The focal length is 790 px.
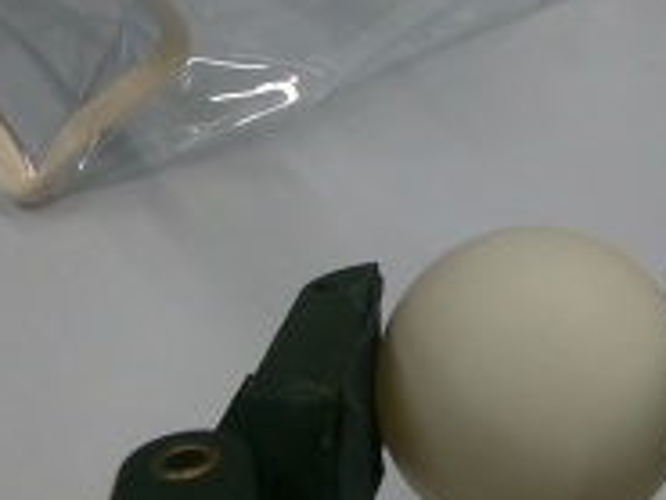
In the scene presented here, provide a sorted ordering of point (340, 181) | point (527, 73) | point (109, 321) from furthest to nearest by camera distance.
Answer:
point (527, 73), point (340, 181), point (109, 321)

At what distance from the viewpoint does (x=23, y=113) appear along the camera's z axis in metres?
0.274

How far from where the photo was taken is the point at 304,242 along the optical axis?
0.246 m

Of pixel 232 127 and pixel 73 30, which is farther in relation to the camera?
pixel 73 30

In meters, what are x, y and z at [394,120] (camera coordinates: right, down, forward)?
(0.022, -0.046, 0.279)

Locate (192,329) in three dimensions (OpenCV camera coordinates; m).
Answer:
(-0.038, 0.022, 0.228)

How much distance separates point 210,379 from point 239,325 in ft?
0.060

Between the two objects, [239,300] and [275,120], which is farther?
[275,120]

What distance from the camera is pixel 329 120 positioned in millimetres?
278

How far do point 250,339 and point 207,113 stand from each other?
0.090m

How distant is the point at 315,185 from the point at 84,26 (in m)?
0.108

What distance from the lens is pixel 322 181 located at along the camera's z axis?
0.856 feet

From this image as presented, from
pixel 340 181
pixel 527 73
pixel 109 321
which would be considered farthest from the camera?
pixel 527 73

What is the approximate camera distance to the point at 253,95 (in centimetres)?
28.3

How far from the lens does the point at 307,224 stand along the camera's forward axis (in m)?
0.251

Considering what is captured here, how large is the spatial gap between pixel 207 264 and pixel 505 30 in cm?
15.7

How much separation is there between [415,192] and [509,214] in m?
0.032

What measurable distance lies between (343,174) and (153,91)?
0.063m

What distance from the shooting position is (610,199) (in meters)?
0.260

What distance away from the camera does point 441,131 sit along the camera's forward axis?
27.7 centimetres

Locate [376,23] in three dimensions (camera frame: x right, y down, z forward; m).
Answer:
(0.018, -0.088, 0.309)

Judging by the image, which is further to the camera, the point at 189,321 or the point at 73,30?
the point at 73,30

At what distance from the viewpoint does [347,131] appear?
10.83 inches
